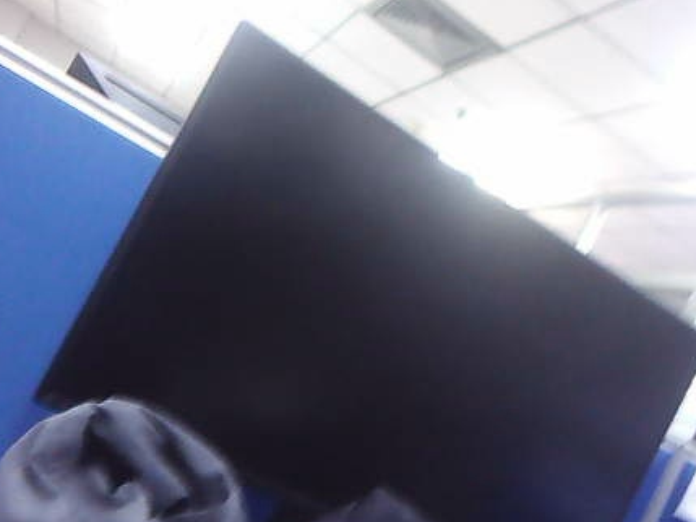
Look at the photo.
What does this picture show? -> A tilted, slightly blurry view of a large dark screen beside a blue partition, with gray fabric-like shapes at the bottom and a bright tiled ceiling above.
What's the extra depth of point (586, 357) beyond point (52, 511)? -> 17.2 inches
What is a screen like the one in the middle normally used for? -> Displaying images, video or text
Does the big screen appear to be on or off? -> The screen is dark and appears to be off.
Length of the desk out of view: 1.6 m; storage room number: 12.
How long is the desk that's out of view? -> The desk is 1.6 m long.
